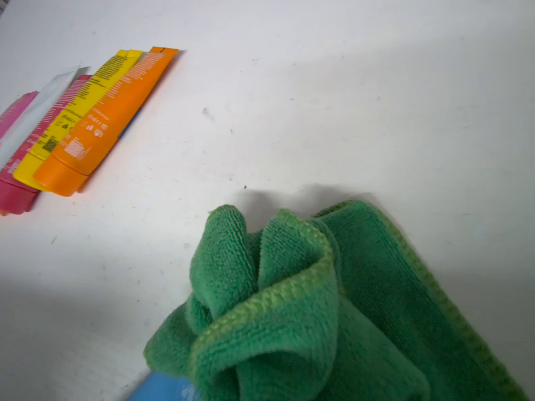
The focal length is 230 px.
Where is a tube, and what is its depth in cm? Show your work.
Pixel: (65, 171)
Edge pixels: (48, 190), (167, 48)
Size in the image = √((167 - 48)² + (190 - 48)²) = 185 px
True size ≈ 12.6 cm
Distance = focal length · true size / size in the image = 230 · 12.6 / 185 = 15.7 cm
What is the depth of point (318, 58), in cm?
12.5
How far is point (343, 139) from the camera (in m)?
0.11
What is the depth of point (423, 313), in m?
0.08
